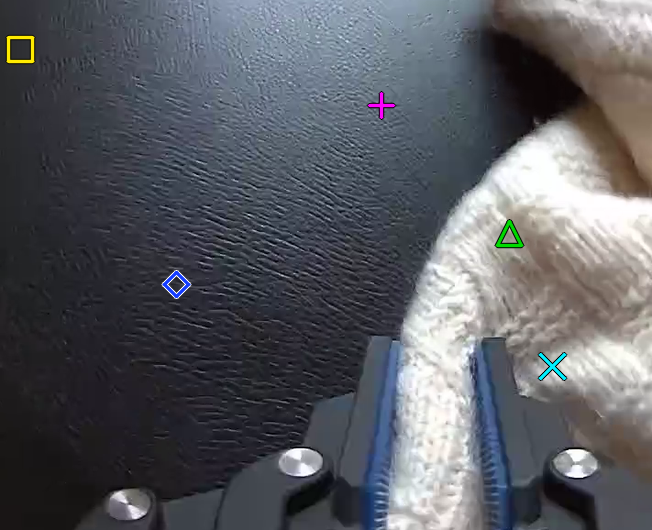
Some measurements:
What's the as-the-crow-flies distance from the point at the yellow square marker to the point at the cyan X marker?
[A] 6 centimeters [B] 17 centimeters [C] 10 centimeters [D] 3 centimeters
[B] 17 centimeters

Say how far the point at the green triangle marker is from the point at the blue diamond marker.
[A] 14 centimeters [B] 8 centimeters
[B] 8 centimeters

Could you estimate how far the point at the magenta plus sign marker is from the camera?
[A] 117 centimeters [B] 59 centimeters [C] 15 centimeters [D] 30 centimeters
[C] 15 centimeters

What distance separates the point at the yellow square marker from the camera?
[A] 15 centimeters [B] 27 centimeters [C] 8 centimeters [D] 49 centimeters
[A] 15 centimeters

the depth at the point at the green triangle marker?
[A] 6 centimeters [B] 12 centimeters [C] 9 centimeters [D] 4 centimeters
[B] 12 centimeters

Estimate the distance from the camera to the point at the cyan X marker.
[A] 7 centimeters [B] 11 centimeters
[B] 11 centimeters

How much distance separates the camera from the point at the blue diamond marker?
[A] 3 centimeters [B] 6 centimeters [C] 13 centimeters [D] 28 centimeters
[C] 13 centimeters

